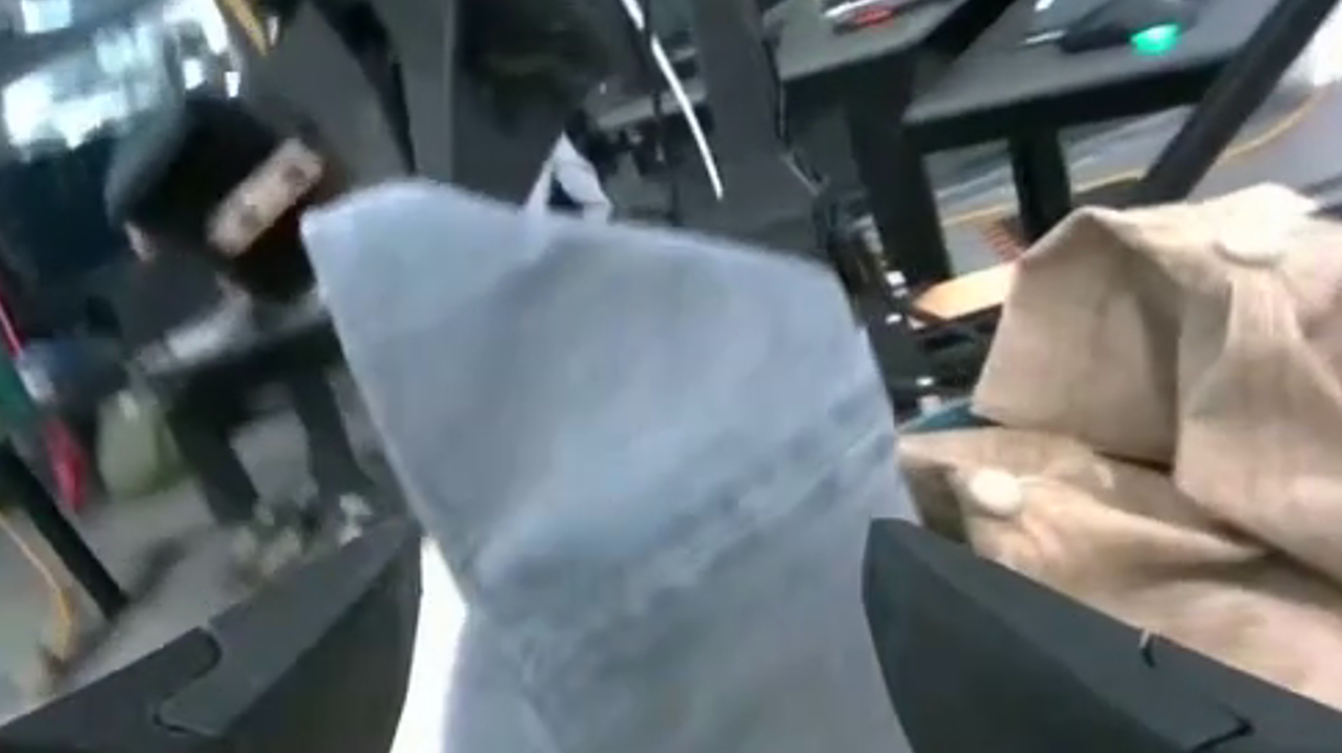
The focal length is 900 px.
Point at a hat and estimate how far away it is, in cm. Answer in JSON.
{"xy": [1221, 325], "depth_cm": 28.0}
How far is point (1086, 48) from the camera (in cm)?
96.7
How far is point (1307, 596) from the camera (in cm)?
24.8
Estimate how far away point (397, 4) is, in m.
0.209
